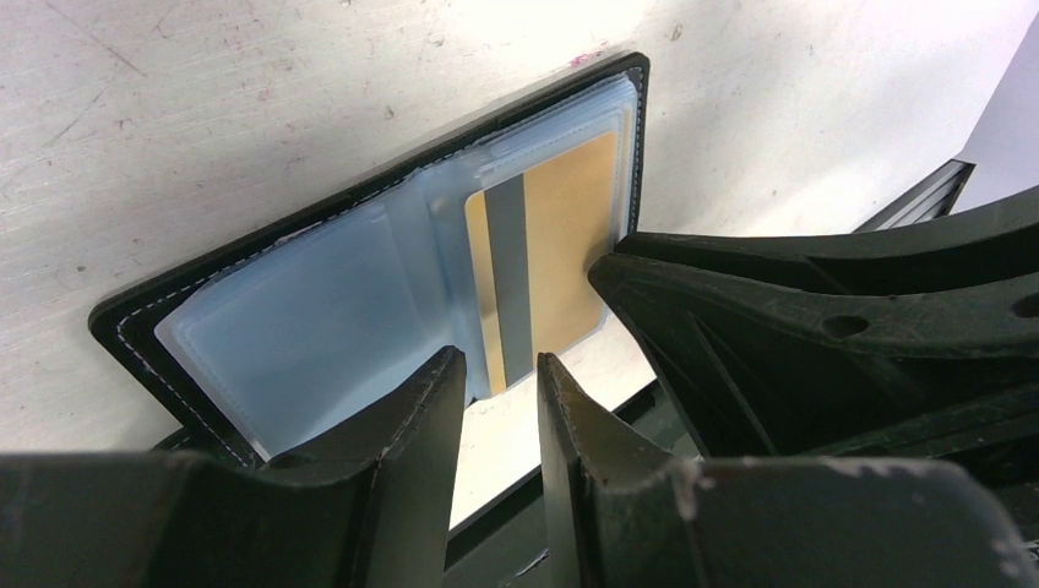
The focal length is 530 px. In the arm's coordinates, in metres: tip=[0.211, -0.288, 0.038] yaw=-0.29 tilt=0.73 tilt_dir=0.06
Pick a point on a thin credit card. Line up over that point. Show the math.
Thin credit card: pixel (539, 217)
Where the gripper would land: (454, 322)
Error right in the image ≈ 0.029 m
Error up in the image ≈ 0.029 m
Image right, in the arm's axes = (cos(yaw), sin(yaw)) = (cos(-0.29), sin(-0.29)) = (0.958, -0.286)
Image up, in the arm's axes = (-sin(yaw), cos(yaw)) = (0.286, 0.958)
Move = error right × image right + error up × image up = 0.029 × (0.958, -0.286) + 0.029 × (0.286, 0.958) = (0.036, 0.019) m
New position = tip + move = (0.211, -0.288) + (0.036, 0.019) = (0.247, -0.269) m
Length of the move = √(0.036² + 0.019²) = 0.041 m
Already lined up (within 0.02 m)? 0.041 ≥ 0.02, so no
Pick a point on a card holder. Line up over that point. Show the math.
Card holder: pixel (268, 337)
Where the gripper would land: (454, 322)
Error right in the image ≈ -0.051 m
Error up in the image ≈ 0.022 m, after correcting for the viewing angle (in raw pixels, the point is below the landing spot)
Image right, in the arm's axes = (cos(yaw), sin(yaw)) = (cos(-0.29), sin(-0.29)) = (0.958, -0.286)
Image up, in the arm's axes = (-sin(yaw), cos(yaw)) = (0.286, 0.958)
Move = error right × image right + error up × image up = -0.051 × (0.958, -0.286) + 0.022 × (0.286, 0.958) = (-0.043, 0.036) m
New position = tip + move = (0.211, -0.288) + (-0.043, 0.036) = (0.168, -0.252) m
Length of the move = √((-0.043)² + 0.036²) = 0.056 m
Already lined up (within 0.02 m)? 0.056 ≥ 0.02, so no
